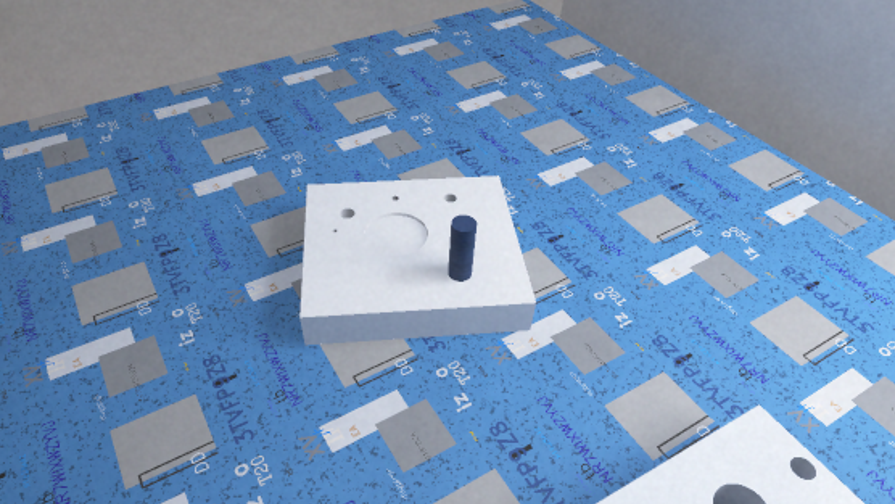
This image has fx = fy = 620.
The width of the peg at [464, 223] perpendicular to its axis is 1.8 centimeters.
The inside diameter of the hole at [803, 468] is 1.5 centimeters.
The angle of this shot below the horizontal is 44°.
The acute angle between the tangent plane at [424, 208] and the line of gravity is 90°.
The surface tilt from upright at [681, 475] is 90°.
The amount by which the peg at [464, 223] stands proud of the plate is 5.1 centimeters.
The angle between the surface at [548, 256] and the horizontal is 0°.
